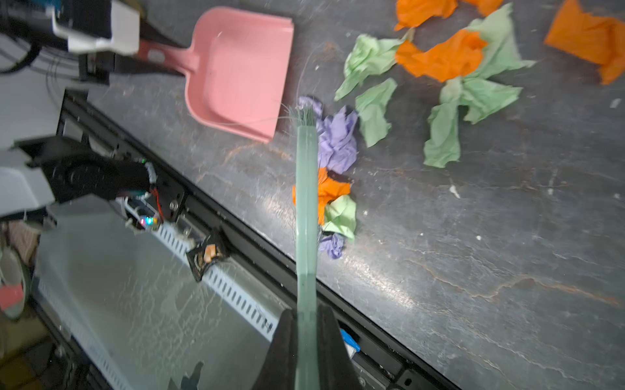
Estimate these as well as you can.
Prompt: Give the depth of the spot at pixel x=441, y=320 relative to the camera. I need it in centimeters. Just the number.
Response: 26.5

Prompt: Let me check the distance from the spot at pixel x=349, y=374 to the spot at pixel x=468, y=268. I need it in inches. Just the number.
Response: 10.4

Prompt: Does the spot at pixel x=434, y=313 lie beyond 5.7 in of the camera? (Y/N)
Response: Y

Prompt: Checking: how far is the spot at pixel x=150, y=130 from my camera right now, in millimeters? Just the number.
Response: 417

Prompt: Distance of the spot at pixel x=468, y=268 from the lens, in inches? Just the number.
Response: 9.9

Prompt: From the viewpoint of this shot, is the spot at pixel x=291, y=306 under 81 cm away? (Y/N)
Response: Y

